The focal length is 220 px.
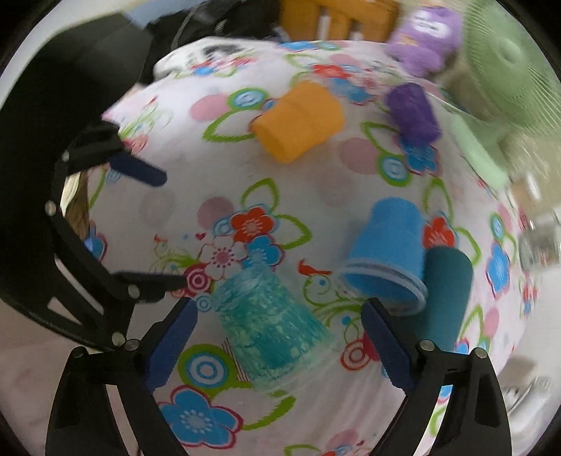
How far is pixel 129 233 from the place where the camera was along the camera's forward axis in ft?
0.626

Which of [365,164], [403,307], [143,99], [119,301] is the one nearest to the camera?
[119,301]

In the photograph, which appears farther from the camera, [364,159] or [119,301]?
[364,159]

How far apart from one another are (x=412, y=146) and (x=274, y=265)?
0.780ft

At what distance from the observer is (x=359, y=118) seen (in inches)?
9.35

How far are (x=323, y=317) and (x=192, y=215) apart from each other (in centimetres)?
15.4

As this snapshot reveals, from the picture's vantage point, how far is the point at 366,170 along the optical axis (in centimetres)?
21.6

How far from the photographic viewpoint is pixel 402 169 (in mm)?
220

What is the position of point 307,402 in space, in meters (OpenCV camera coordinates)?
(0.026, 0.150, 0.158)

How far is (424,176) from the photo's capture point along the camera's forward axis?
22.0 centimetres

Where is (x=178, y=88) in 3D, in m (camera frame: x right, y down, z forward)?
(-0.155, -0.234, 0.246)

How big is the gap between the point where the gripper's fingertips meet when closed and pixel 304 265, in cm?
6.6

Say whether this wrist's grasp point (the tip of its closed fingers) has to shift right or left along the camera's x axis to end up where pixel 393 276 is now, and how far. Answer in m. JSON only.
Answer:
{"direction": "right", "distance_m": 0.069}

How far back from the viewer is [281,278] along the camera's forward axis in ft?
0.611

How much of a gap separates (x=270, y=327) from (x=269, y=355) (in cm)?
1.7

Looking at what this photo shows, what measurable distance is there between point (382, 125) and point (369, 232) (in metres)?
0.186

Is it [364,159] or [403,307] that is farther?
[364,159]

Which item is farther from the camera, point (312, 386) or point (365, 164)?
point (365, 164)

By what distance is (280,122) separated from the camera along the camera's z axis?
0.555 feet

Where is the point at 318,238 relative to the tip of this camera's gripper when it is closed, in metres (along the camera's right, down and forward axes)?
(0.035, -0.038, 0.067)

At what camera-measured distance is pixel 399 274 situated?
0.118 m

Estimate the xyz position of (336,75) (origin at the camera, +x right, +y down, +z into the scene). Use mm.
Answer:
(92, -264, 262)

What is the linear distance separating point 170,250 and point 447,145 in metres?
0.409

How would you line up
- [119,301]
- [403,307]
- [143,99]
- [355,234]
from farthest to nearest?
1. [143,99]
2. [355,234]
3. [403,307]
4. [119,301]

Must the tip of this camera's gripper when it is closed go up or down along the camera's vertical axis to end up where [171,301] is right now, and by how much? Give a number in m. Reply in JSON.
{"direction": "down", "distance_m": 0.021}

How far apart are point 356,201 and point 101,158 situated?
0.740 ft

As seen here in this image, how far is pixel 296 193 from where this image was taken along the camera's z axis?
206mm
